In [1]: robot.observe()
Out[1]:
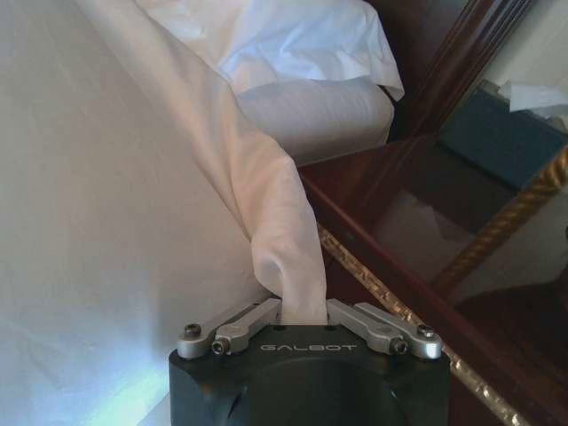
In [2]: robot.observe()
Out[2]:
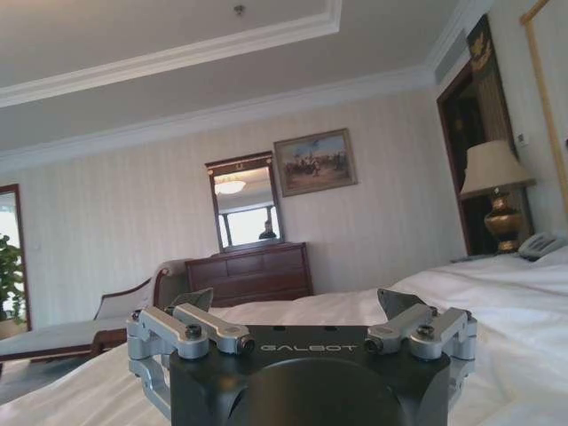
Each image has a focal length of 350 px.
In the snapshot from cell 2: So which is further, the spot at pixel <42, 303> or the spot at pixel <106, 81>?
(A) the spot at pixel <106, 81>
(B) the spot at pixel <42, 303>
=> (B)
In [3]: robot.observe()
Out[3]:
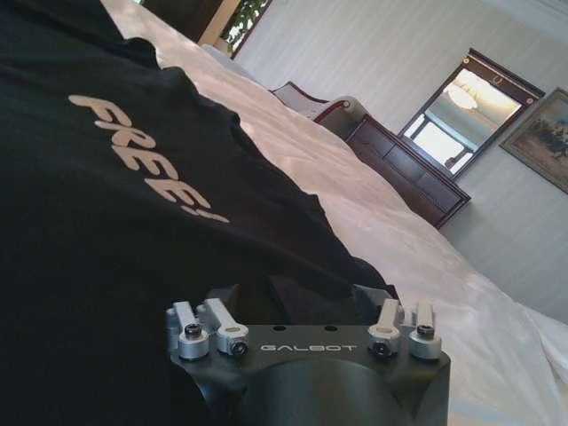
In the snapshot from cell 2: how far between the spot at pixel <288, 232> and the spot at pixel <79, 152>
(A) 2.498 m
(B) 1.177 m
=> (A)
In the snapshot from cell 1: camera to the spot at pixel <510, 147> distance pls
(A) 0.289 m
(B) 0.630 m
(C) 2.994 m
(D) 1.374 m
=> (B)
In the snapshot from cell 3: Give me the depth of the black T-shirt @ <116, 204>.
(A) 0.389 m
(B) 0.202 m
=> (B)
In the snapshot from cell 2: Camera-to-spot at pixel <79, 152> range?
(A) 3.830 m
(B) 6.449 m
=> (A)
